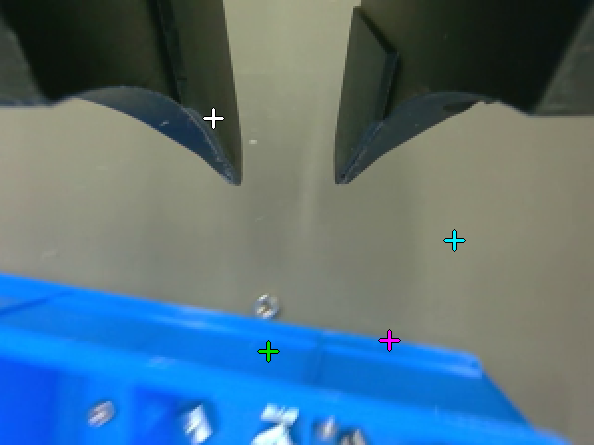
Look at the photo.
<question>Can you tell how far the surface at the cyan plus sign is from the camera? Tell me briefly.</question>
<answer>Close to 19.8 cm.</answer>
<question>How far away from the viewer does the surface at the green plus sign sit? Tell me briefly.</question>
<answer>17.6 cm from the camera.</answer>
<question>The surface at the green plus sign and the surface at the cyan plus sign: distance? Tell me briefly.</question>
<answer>Best guess: 11.5 cm.</answer>
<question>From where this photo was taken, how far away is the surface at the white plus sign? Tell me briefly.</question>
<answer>Close to 8.9 cm.</answer>
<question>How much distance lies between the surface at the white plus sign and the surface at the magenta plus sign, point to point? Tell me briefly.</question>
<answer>16.5 cm or so.</answer>
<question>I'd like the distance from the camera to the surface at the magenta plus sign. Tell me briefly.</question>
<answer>It's roughly 20.4 cm from the lens.</answer>
